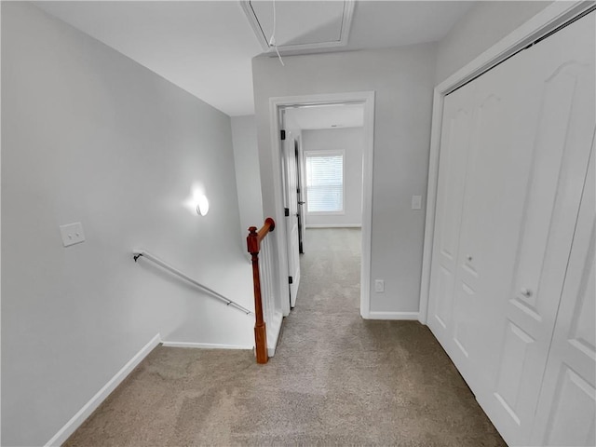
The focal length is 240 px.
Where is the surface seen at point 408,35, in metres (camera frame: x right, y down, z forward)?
(0.74, -1.26, 1.59)

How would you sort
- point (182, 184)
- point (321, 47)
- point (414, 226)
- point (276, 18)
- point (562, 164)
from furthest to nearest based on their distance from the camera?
1. point (182, 184)
2. point (414, 226)
3. point (321, 47)
4. point (276, 18)
5. point (562, 164)

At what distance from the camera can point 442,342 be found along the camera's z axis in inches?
72.1

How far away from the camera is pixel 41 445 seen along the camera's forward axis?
120cm

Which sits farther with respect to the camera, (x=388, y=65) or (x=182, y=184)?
(x=182, y=184)

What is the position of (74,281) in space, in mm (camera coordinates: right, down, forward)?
(-1277, 332, 1352)

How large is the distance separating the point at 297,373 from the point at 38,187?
1847mm

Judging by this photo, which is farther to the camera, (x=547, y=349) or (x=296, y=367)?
(x=296, y=367)

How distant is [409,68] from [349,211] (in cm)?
415

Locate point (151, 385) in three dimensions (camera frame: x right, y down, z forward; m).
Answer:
(-1.00, 1.10, 1.61)

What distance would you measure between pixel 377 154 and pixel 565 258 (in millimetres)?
1274

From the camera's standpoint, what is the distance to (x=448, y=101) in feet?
5.38

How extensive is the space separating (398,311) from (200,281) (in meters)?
2.19

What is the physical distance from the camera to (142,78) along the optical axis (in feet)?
6.27

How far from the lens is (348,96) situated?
181 cm

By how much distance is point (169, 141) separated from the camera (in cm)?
228

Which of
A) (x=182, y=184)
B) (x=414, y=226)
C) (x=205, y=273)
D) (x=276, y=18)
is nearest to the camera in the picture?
(x=276, y=18)

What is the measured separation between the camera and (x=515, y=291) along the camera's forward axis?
43.9 inches

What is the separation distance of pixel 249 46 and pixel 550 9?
60.8 inches

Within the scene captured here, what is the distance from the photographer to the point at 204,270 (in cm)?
295

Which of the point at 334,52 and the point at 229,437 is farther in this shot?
the point at 334,52

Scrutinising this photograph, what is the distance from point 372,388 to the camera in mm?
1521

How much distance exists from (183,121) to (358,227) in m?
4.40
